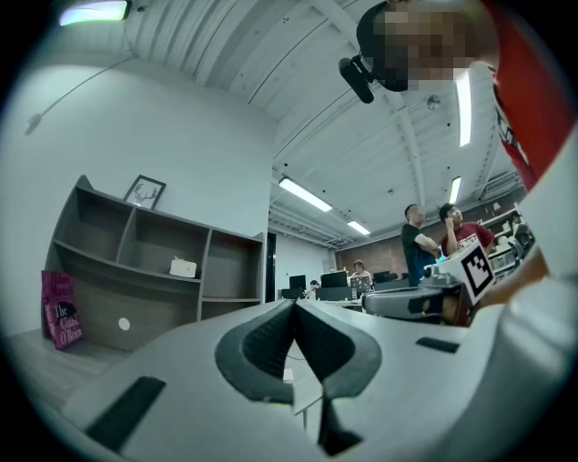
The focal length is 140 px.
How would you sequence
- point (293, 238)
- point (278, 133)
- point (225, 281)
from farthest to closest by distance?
point (293, 238) → point (278, 133) → point (225, 281)

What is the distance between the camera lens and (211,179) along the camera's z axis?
72.3cm

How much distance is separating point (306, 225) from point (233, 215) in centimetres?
312.0

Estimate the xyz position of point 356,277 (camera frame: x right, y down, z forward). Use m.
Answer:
(1.204, 0.844, 2.237)

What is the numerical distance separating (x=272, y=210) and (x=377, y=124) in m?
2.569

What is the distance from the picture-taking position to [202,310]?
0.490 m

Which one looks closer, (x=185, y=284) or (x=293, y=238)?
(x=185, y=284)

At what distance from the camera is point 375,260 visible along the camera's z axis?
4216 mm

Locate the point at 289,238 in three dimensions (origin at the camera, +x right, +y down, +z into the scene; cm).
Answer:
(2.9, 24.9, 435.1)

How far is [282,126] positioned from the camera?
1574 millimetres

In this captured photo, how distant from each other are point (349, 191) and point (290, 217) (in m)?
1.516

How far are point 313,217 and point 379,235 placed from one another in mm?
2692

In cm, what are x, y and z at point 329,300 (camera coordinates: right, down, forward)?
(78.0, 133.3, 239.2)

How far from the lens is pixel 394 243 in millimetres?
3860

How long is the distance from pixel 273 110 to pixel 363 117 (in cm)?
118.3

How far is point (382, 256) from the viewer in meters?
4.067

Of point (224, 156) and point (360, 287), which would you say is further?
point (360, 287)

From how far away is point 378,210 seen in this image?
3282 millimetres

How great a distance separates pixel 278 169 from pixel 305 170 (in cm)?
46.5

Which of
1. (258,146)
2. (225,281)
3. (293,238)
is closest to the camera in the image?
(225,281)

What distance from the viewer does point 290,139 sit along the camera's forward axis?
5.611ft

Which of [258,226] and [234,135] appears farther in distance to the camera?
[234,135]

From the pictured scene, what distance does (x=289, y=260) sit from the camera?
403.5 cm
